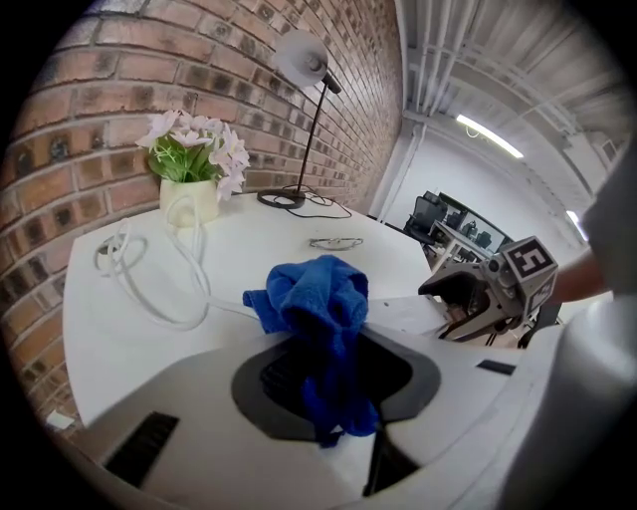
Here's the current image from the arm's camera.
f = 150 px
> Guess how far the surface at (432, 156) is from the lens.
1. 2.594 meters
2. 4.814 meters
1.
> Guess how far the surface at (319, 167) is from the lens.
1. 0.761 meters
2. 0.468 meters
1.
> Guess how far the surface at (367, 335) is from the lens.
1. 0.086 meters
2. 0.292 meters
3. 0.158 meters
1.
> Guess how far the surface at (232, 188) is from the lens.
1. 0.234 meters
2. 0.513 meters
1.
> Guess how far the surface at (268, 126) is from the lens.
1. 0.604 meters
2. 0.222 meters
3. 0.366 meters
3.
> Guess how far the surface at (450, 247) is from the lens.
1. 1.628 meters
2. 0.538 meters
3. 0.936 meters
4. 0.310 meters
1.
